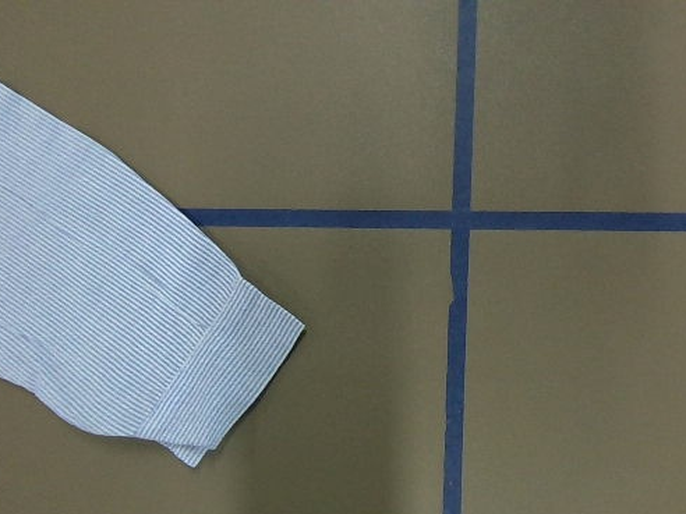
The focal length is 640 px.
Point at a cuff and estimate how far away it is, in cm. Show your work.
Location: (246, 344)
Endpoints: (173, 452), (273, 302)
Size in the image = √((273 - 173)² + (452 - 302)²) = 180 px
Real size ≈ 10.1 cm
Distance from the camera = focal length · real size / size in the image = 640 · 10.1 / 180 = 35.9 cm
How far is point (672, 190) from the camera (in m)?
0.339
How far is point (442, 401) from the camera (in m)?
0.349
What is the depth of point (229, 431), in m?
0.361
